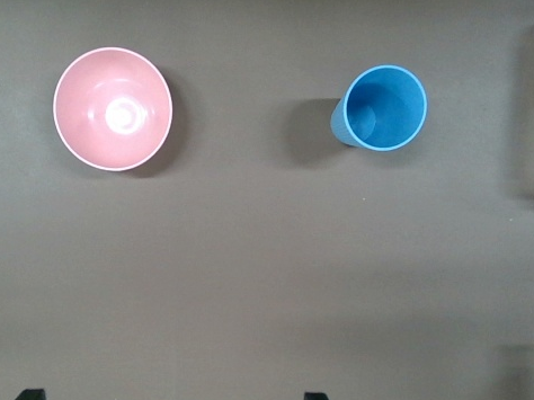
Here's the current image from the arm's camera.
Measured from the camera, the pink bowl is 532 millimeters away.
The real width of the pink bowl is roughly 134 millimeters.
